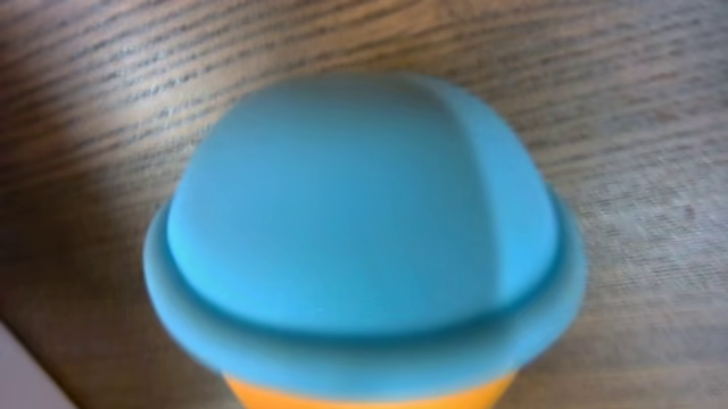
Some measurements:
nearer of the spot at pixel column 414, row 386 and the spot at pixel column 75, row 243: The spot at pixel column 414, row 386.
depth order the spot at pixel column 618, row 333 vs the spot at pixel column 694, row 74 - farther: The spot at pixel column 618, row 333.
the spot at pixel column 378, row 39 z-depth: 0.072 meters.
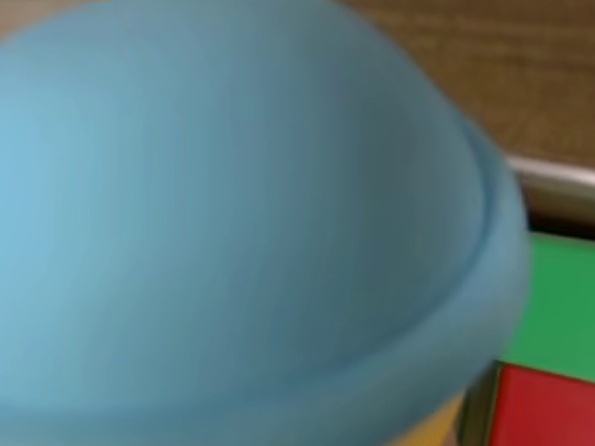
nearer of the spot at pixel column 373, row 10 and the spot at pixel column 87, row 430: The spot at pixel column 87, row 430.
depth order the spot at pixel column 169, row 413 vs the spot at pixel column 518, row 11 - farther: The spot at pixel column 518, row 11.
the spot at pixel column 546, row 367 z-depth: 0.116 meters.
